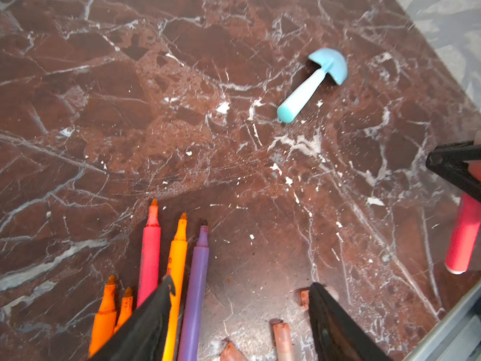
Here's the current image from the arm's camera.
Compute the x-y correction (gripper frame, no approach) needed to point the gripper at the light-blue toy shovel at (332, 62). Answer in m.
Right by 0.154 m and up by 0.100 m.
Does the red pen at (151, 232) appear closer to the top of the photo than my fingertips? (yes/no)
Yes.
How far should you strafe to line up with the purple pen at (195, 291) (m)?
Left by 0.038 m.
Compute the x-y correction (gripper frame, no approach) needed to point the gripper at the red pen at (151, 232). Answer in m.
Left by 0.080 m and down by 0.037 m.
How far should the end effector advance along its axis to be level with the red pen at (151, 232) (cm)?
8.7 cm.
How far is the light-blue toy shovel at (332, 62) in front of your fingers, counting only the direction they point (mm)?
309 mm.
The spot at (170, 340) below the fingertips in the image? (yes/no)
Yes.
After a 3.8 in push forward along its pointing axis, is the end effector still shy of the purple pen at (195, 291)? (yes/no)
No.
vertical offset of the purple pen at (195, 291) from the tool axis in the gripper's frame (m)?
Down by 0.078 m.
